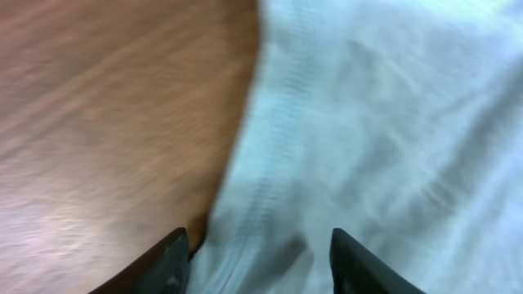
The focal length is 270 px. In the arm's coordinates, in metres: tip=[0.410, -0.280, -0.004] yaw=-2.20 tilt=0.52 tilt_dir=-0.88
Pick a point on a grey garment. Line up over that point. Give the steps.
Grey garment: at (378, 154)
Going straight down, the gripper lands at: (257, 236)
Offset right in the image ≈ 0.052 m
Offset up in the image ≈ 0.032 m
Image right, in the arm's axes = (cos(yaw), sin(yaw)) = (cos(-2.20), sin(-2.20)) = (-0.589, -0.808)
Image up, in the arm's axes = (-sin(yaw), cos(yaw)) = (0.808, -0.589)
Move = offset right × image right + offset up × image up = 0.052 × (-0.589, -0.808) + 0.032 × (0.808, -0.589) = (-0.005, -0.061) m
Goal = tip + move = (0.410, -0.280) + (-0.005, -0.061) = (0.405, -0.341) m
Length of the move = √((-0.005)² + (-0.061)²) = 0.061 m
Lined up before the move (within 0.02 m)? 0.061 ≥ 0.02, so no
